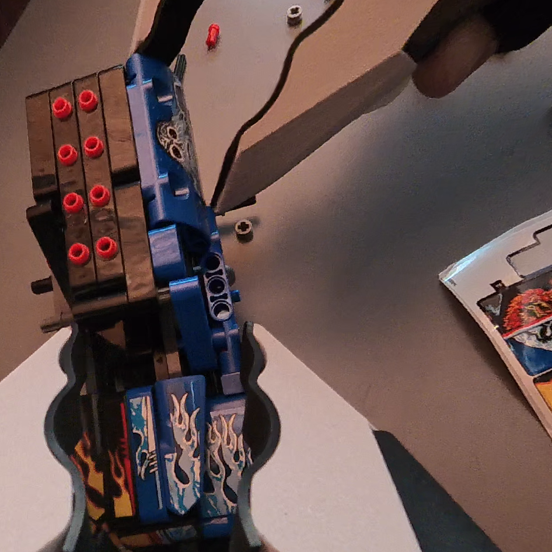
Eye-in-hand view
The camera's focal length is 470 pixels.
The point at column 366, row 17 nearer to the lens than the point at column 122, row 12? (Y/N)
Y
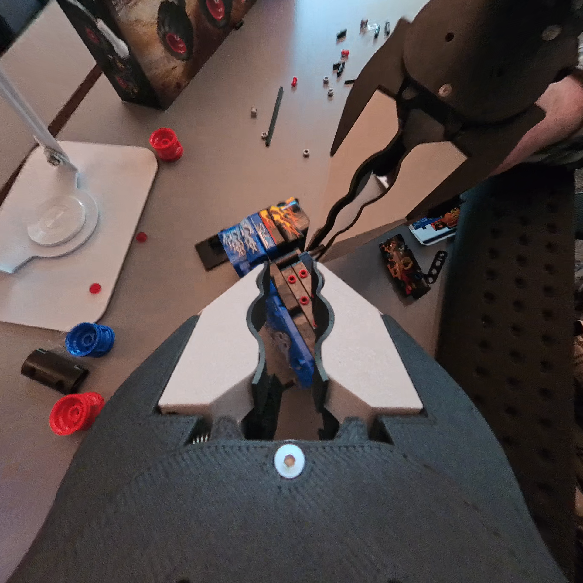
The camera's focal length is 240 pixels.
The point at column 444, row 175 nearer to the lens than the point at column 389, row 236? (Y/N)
Y
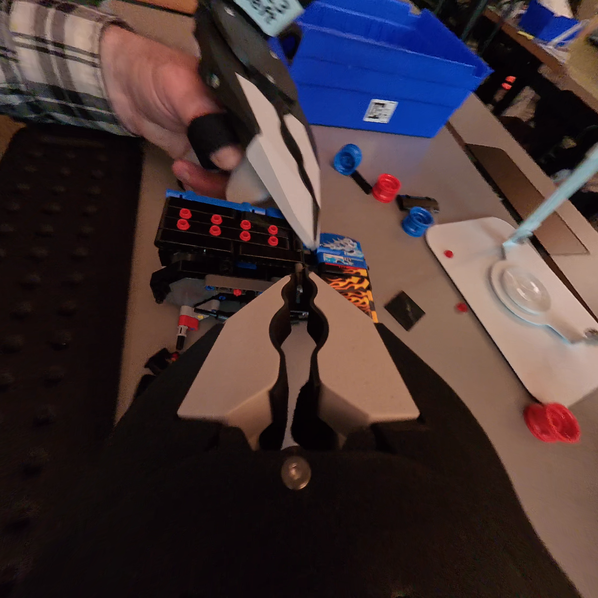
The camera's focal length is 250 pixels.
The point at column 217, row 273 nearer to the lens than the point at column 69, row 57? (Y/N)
Y
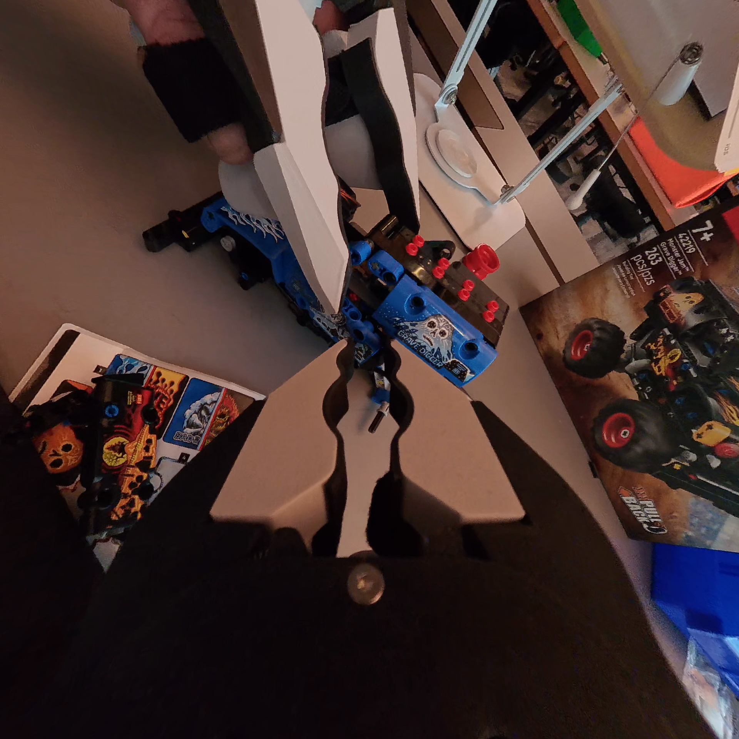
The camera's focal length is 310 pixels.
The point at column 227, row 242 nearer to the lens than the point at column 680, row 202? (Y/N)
Y
